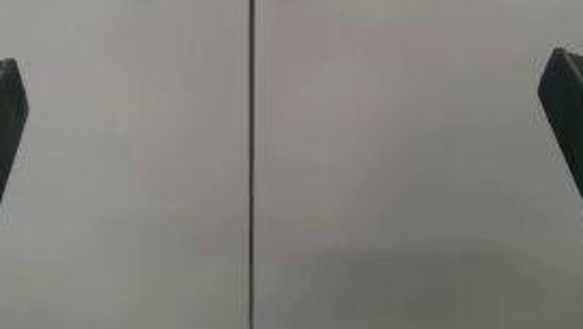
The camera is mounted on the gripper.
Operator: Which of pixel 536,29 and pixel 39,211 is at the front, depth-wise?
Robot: Pixel 536,29.
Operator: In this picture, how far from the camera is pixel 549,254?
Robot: 572 millimeters.
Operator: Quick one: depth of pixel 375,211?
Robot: 536 millimeters.
